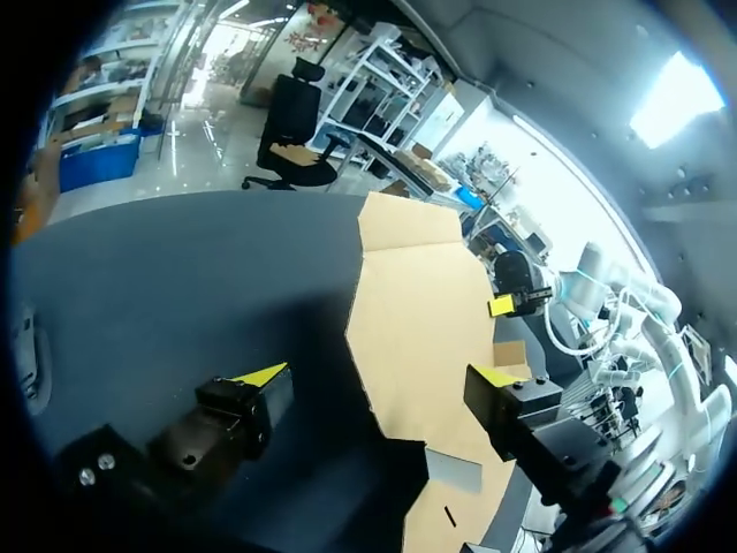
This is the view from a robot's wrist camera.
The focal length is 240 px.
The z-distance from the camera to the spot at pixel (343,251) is 388 millimetres.
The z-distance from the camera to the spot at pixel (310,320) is 263 millimetres.
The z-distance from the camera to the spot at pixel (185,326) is 169 millimetres.
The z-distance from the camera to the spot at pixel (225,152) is 1773 millimetres.
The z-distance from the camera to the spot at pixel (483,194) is 4059 millimetres.
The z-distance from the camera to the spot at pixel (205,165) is 1508 millimetres.
